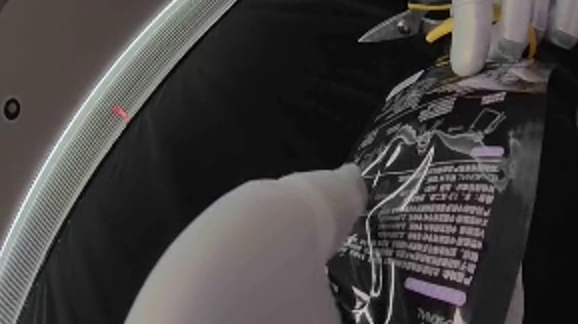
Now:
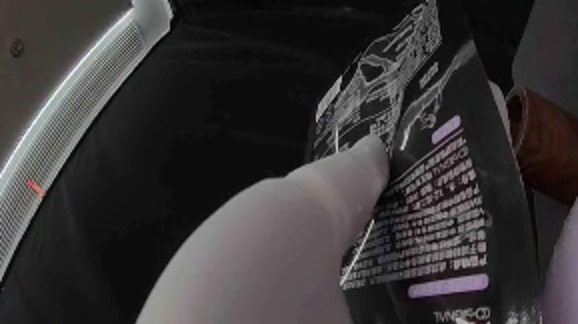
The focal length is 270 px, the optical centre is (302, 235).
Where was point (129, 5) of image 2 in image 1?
out of view
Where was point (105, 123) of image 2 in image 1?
[191, 62]
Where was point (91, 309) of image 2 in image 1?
[166, 226]
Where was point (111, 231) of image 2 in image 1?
[193, 158]
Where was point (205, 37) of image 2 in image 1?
out of view
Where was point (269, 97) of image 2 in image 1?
[356, 53]
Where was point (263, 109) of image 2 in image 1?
[349, 63]
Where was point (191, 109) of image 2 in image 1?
[278, 56]
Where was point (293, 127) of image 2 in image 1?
[378, 83]
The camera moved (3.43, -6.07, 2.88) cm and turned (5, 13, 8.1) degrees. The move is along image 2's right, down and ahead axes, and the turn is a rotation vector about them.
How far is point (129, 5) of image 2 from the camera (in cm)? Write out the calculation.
Same point in image 1: out of view, so can't triangulate
Estimated depth: about 93.4 cm
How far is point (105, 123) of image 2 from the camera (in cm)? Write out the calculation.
Same point in image 1: (191, 62)
Lens distortion: too large to triangulate
Estimated depth: about 98.0 cm
